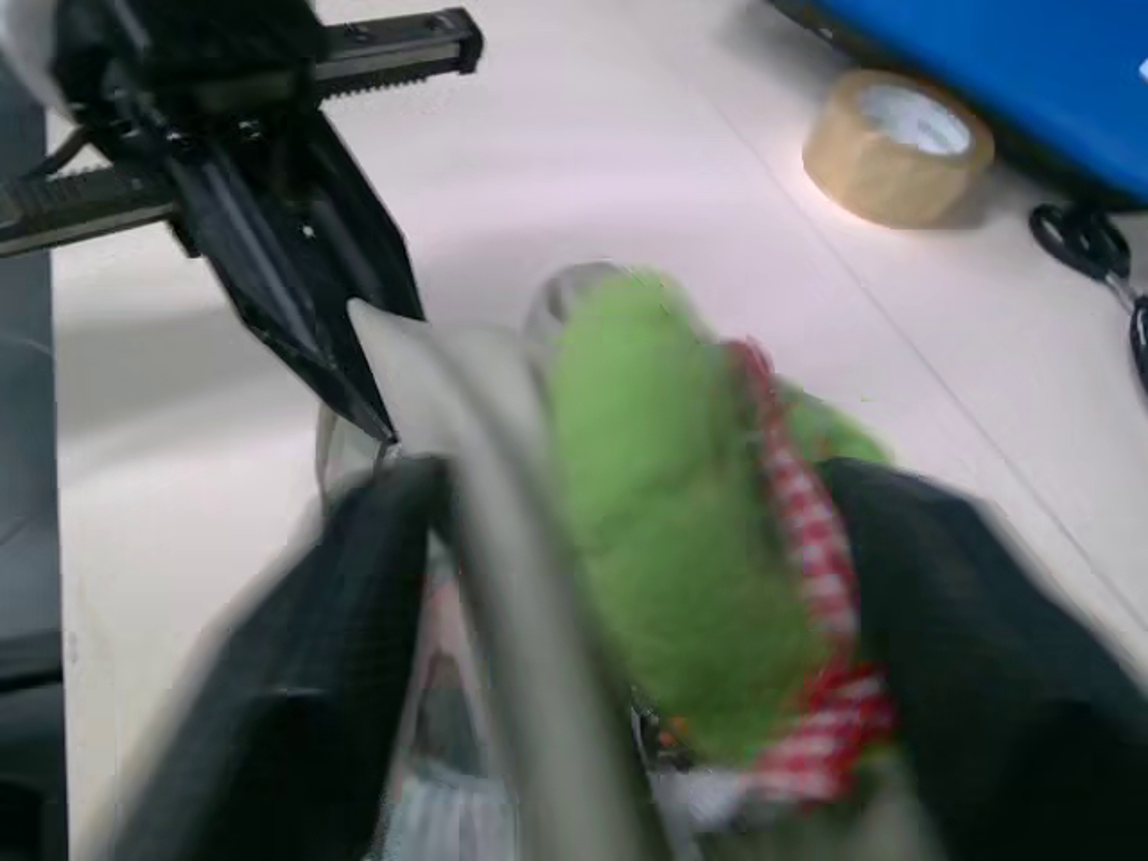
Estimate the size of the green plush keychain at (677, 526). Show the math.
Physical size ≈ 6.5 cm
Edges: (598, 289), (754, 753)
Apparent size = √((754 - 598)² + (753 - 289)²) = 490 px
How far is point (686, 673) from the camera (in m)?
0.081
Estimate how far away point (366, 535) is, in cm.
7.8
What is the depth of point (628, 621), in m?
0.082
